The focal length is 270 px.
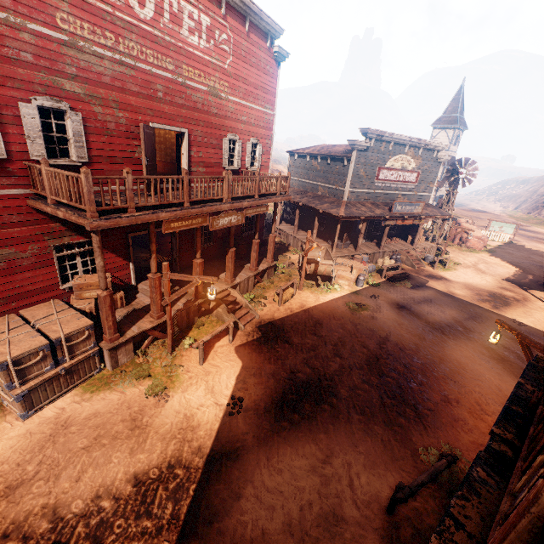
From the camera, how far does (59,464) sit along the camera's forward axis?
5965 mm

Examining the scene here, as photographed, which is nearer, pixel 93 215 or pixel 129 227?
pixel 93 215

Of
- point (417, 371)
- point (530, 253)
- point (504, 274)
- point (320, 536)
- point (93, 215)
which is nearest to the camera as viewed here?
point (320, 536)

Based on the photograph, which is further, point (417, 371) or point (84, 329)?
point (417, 371)

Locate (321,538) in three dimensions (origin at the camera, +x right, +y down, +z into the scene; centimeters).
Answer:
(96, 515, 526)

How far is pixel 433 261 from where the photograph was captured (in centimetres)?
2247

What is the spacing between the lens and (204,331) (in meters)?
10.8

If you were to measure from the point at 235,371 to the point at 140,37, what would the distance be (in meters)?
11.6

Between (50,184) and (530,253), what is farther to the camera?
(530,253)

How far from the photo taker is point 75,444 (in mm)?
6375

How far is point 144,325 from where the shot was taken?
9172mm

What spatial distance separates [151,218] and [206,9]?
31.2ft

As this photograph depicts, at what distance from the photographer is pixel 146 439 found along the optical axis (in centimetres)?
665

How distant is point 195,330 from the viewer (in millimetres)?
10820

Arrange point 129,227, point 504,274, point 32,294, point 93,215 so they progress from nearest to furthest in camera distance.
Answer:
point 93,215, point 32,294, point 129,227, point 504,274

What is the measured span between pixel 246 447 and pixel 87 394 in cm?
472

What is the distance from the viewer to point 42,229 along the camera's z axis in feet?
27.1

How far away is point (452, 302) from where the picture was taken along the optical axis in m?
15.8

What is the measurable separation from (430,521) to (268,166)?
56.8ft

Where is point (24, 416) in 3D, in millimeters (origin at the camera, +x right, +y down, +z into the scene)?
(-6120, 3580, 6719)

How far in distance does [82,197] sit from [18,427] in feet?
18.9

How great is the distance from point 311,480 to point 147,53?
1370 centimetres

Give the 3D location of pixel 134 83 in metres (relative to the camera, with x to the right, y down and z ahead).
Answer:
(-4.69, -6.44, 9.30)
